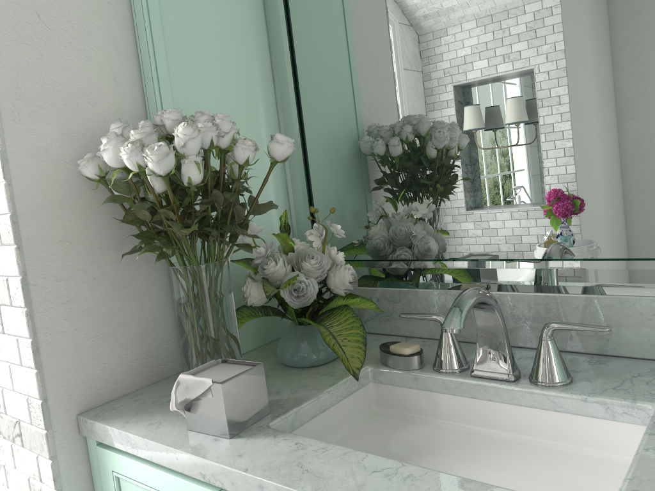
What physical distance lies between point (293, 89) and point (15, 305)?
3.04 feet

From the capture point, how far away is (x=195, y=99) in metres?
1.48

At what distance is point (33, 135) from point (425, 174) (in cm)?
91

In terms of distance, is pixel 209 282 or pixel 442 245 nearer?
pixel 209 282

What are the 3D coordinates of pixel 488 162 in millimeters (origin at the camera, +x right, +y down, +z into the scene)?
(381, -141, 1344)

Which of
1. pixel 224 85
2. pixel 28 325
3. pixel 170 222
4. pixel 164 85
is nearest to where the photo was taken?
pixel 170 222

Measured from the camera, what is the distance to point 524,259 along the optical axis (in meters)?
1.32

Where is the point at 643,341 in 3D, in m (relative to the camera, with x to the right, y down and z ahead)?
(0.66, 0.25, 1.17)

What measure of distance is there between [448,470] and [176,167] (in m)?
0.81

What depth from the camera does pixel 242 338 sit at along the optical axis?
5.15 feet

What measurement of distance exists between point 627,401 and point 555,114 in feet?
1.97

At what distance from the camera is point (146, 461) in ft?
3.72

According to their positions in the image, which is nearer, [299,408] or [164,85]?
[299,408]

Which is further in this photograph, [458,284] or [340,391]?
[458,284]

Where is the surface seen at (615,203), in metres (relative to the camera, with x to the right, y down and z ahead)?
(0.60, -0.04, 1.18)

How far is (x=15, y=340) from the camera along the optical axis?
1239 mm

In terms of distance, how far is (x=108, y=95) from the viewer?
53.3 inches

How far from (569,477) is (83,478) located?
1013 millimetres

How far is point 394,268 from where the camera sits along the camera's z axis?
60.3 inches

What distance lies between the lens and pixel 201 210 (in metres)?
1.17

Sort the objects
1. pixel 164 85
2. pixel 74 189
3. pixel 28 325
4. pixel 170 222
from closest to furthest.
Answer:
1. pixel 170 222
2. pixel 28 325
3. pixel 74 189
4. pixel 164 85

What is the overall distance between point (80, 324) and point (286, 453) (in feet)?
1.97

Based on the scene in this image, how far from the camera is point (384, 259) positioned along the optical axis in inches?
61.7
